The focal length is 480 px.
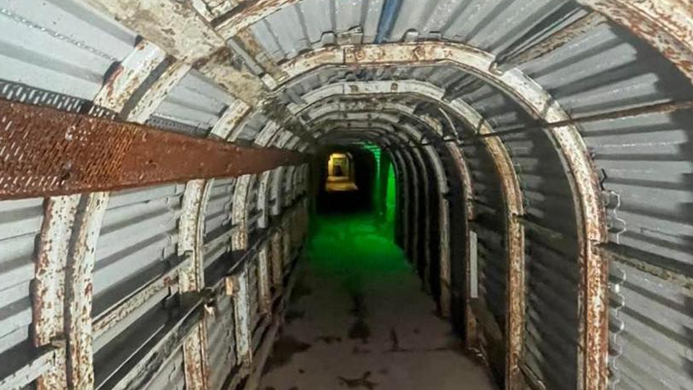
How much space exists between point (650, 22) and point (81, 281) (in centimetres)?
287

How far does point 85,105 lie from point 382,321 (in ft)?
24.2

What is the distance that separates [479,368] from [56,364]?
19.3 feet

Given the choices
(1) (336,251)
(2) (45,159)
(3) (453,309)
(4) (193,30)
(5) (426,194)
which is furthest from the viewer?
(1) (336,251)

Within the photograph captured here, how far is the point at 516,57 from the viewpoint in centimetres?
337

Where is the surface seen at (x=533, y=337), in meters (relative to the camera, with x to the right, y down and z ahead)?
(2.03, 1.56, 5.28)

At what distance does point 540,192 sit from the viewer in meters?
4.93

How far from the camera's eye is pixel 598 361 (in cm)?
391

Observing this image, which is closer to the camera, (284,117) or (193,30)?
(193,30)

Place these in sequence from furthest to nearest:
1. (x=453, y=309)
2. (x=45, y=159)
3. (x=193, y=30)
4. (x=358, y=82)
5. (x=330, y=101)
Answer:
(x=453, y=309)
(x=330, y=101)
(x=358, y=82)
(x=193, y=30)
(x=45, y=159)

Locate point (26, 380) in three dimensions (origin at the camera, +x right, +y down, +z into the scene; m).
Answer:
(-1.43, 0.83, 2.06)

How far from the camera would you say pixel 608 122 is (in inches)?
130

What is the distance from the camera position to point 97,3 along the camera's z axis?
4.95 ft

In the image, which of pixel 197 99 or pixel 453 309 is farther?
pixel 453 309

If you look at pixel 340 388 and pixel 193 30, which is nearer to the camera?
pixel 193 30

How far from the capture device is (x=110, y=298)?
2.98 m

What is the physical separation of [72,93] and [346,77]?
3.39 metres

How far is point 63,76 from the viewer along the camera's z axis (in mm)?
1924

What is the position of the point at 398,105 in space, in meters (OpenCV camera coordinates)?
(0.71, -1.23, 6.70)

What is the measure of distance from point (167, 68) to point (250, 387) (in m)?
4.68

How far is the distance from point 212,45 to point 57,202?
1.00 m

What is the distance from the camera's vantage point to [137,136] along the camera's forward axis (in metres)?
1.92

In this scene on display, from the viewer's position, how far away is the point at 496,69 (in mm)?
3586
